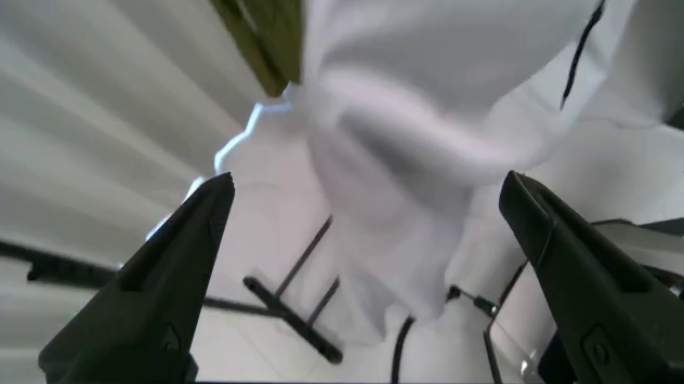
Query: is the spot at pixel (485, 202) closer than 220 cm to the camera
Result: Yes.
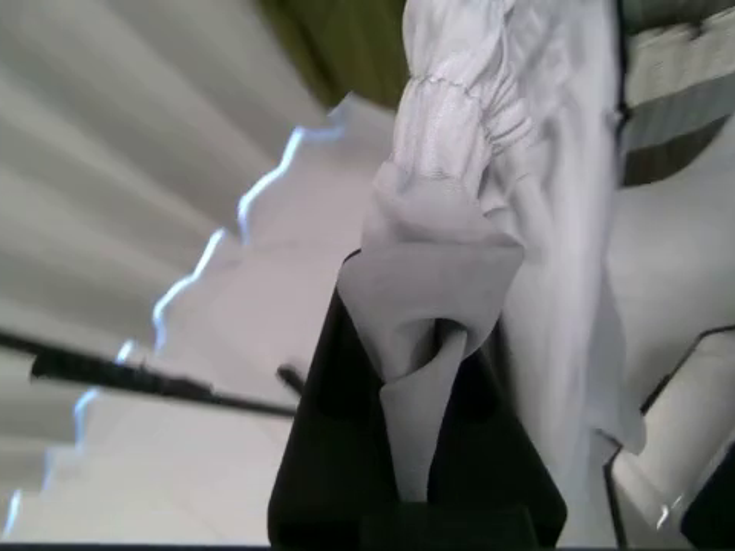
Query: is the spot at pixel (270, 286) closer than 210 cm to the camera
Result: Yes.
